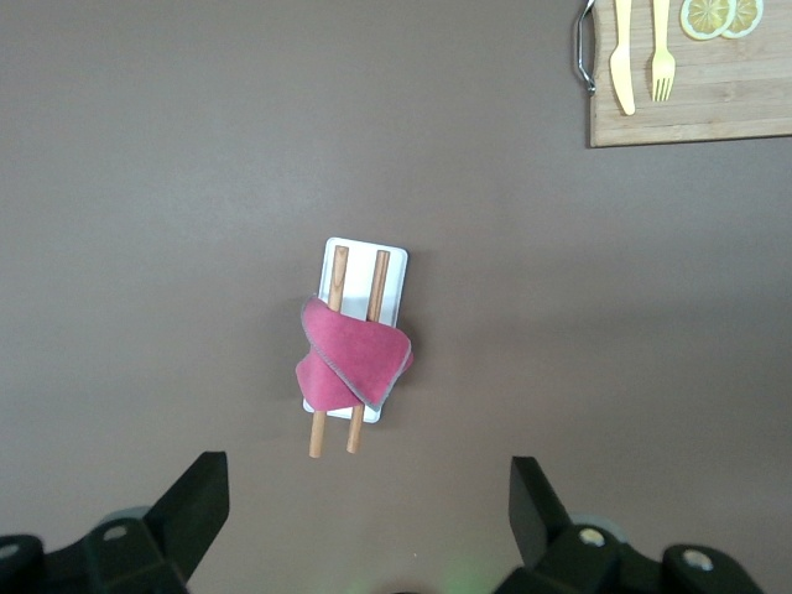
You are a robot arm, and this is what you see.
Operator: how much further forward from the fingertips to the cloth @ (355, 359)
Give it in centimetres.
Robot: 35.2
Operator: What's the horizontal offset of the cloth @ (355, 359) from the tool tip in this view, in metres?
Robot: 0.038 to the left
